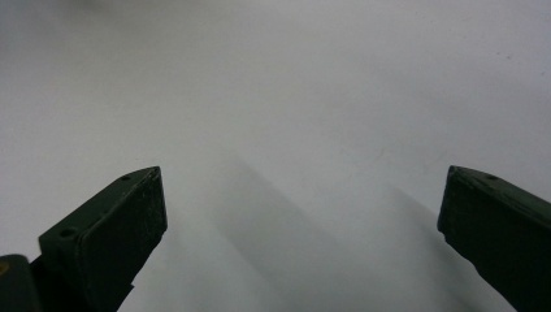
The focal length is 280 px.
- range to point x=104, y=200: 7 centimeters
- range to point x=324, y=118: 13 centimeters
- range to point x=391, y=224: 11 centimeters
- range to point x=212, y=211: 12 centimeters
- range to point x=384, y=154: 12 centimeters
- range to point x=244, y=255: 11 centimeters
